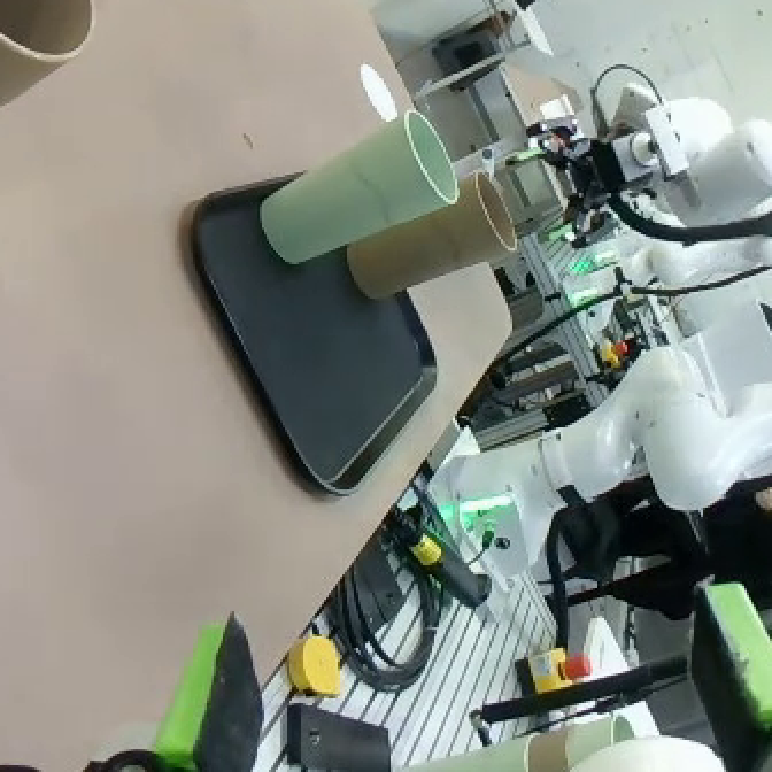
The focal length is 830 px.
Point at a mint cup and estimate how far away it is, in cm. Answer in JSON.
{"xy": [387, 182], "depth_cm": 64.8}
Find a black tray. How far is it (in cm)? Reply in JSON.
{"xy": [341, 361], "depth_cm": 74.8}
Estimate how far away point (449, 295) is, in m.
1.08
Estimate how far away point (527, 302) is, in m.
2.87
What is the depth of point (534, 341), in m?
2.74
